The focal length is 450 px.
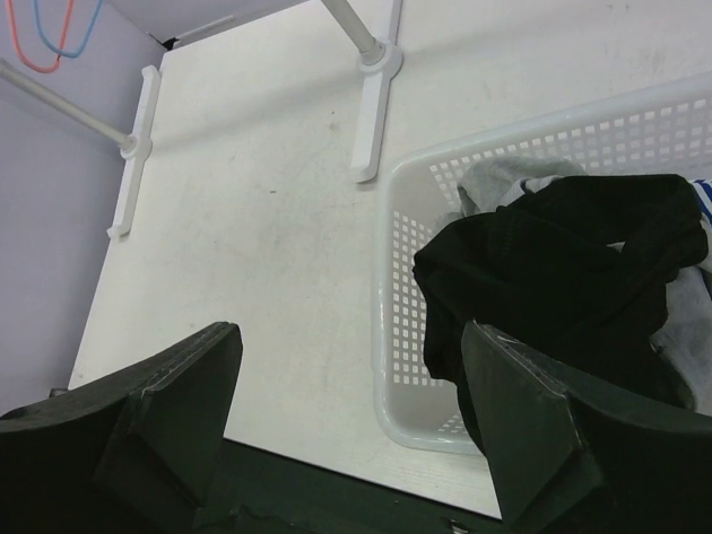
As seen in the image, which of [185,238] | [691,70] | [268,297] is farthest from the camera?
[185,238]

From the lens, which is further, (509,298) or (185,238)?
(185,238)

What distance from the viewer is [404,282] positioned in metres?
0.42

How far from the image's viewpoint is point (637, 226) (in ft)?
0.94

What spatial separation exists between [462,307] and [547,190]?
0.10 meters

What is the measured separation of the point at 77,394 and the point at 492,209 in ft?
1.11

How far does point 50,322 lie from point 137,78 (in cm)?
52.3

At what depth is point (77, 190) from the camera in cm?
81.8

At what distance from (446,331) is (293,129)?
458 mm

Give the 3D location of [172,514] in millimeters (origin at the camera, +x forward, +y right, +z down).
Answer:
(94, -39, 53)

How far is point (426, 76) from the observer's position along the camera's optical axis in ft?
1.89

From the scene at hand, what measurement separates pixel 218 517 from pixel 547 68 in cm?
65.7

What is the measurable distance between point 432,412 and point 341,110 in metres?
0.44

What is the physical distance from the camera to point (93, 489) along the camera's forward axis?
0.07 meters

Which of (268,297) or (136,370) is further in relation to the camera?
(268,297)

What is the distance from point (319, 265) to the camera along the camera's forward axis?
576mm

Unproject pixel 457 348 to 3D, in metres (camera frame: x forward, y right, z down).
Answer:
(0.328, 0.074, 0.060)

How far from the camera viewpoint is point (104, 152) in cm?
86.1

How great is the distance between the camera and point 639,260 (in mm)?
258

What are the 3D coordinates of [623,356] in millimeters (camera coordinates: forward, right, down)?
(245, 148, 49)

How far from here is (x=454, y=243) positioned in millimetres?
315

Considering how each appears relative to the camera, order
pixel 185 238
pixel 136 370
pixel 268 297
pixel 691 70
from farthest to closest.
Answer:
pixel 185 238
pixel 268 297
pixel 691 70
pixel 136 370
